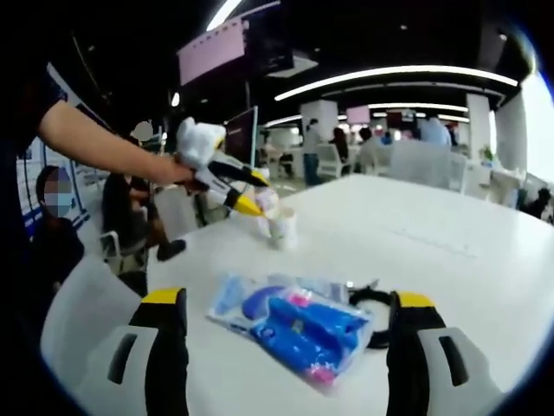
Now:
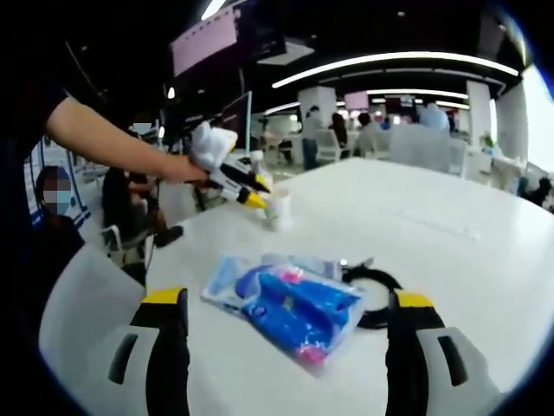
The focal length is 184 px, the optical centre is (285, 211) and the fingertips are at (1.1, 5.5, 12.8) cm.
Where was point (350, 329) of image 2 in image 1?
[359, 352]
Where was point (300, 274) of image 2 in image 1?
[308, 297]
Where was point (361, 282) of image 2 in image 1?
[367, 303]
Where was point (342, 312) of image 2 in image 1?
[351, 335]
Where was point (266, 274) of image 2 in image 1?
[275, 297]
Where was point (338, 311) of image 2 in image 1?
[347, 334]
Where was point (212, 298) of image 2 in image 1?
[219, 318]
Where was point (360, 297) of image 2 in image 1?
[368, 320]
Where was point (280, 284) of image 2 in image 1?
[289, 307]
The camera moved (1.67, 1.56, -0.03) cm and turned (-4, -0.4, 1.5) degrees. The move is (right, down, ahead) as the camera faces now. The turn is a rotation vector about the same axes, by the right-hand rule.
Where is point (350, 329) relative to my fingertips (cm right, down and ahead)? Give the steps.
Match in image 1: (359, 352)
Lens distortion: too large to triangulate
Estimated depth ~ 14.8 cm
Right of the camera ~ 6.5 cm
Down from the camera ~ 11.9 cm
Offset = (right, down, depth) - fingertips = (6.5, 11.9, 14.8) - (1.1, 5.5, 12.8) = (5.4, 6.4, 2.0) cm
Between the fingers? no
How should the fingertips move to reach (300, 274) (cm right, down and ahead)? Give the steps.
Match in image 1: (308, 297)
Lens distortion: too large to triangulate
Estimated depth ~ 25.5 cm
Right of the camera ~ 2.2 cm
Down from the camera ~ 9.2 cm
Offset = (right, down, depth) - fingertips = (2.2, 9.2, 25.5) - (1.1, 5.5, 12.8) = (1.1, 3.7, 12.7) cm
Between the fingers? no
